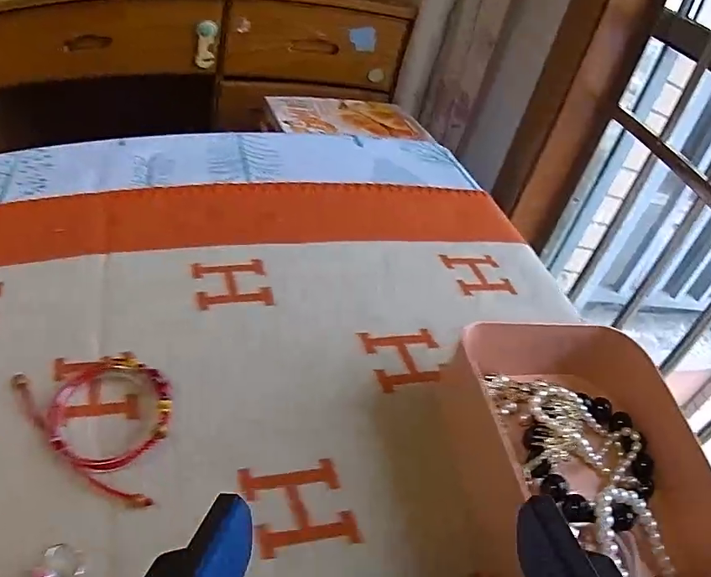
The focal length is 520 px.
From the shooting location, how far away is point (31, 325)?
25.7cm

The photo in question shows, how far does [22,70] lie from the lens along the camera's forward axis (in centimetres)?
75.7

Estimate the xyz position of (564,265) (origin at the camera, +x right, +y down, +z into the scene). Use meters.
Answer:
(0.410, -0.055, 0.965)

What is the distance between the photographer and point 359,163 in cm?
46.5

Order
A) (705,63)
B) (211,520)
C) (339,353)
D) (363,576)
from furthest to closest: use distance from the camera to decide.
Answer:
(705,63) → (339,353) → (363,576) → (211,520)

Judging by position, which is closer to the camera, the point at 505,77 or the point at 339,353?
the point at 339,353

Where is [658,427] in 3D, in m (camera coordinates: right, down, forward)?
(0.177, 0.075, 0.256)

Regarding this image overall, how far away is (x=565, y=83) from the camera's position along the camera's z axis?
0.733 meters

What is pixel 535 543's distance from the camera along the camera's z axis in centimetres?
9.5

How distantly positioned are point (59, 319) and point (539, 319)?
1.029 ft

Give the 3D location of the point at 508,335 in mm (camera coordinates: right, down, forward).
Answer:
(83, 24, 271)

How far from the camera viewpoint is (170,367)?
0.844 ft

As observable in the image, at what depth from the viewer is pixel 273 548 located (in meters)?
0.196

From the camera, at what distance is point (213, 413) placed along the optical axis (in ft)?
0.795

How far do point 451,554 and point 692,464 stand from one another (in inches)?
5.77

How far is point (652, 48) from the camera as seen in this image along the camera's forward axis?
2.173ft

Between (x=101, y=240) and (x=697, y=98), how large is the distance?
752mm

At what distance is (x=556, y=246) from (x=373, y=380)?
77.3cm

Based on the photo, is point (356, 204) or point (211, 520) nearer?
point (211, 520)

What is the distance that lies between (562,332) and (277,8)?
80.2cm

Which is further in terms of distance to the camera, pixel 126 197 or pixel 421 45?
pixel 421 45

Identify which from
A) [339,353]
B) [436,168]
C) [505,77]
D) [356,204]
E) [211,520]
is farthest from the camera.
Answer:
[505,77]

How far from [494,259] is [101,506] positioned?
0.319 m
